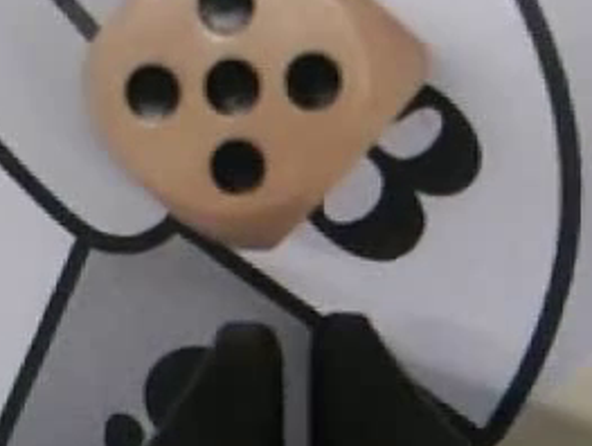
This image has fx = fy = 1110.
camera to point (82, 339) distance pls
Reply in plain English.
Somewhere near 14.3 cm.
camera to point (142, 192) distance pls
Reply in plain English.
Somewhere near 13.9 cm.
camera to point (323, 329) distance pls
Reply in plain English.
Somewhere near 11.5 cm.
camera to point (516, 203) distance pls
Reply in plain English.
Somewhere near 13.5 cm.
